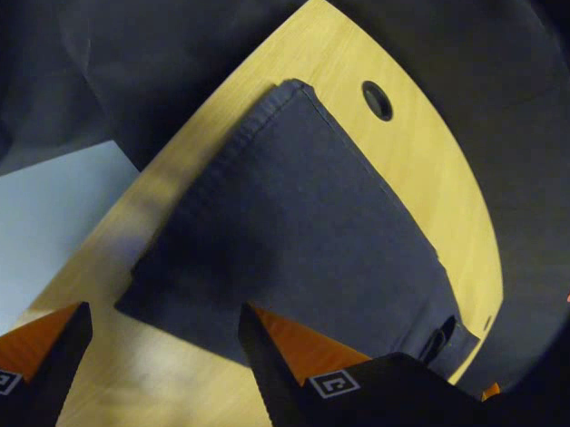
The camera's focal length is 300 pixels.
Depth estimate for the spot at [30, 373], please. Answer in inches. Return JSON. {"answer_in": 2.1}
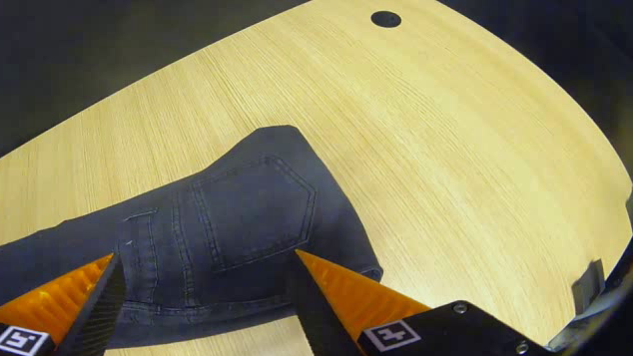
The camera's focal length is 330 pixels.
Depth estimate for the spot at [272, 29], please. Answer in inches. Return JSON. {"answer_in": 19.0}
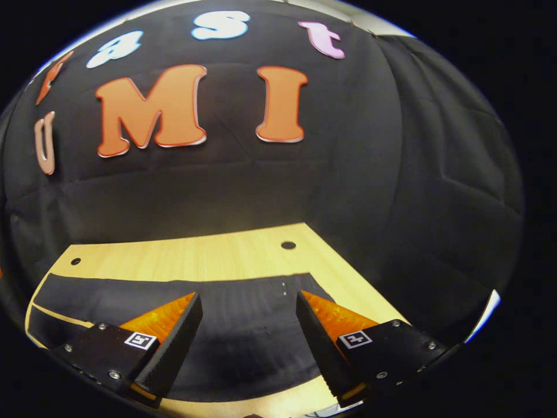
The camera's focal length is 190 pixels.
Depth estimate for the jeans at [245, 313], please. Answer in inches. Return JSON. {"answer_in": 13.0}
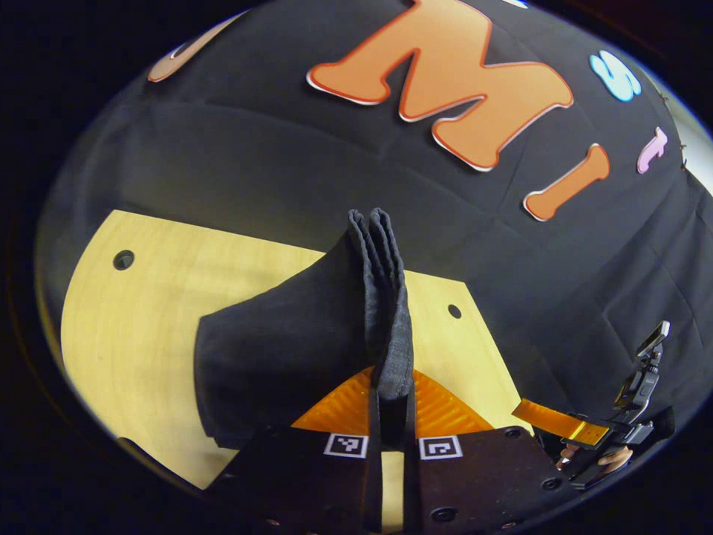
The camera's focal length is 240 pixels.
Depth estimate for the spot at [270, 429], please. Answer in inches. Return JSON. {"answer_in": 2.6}
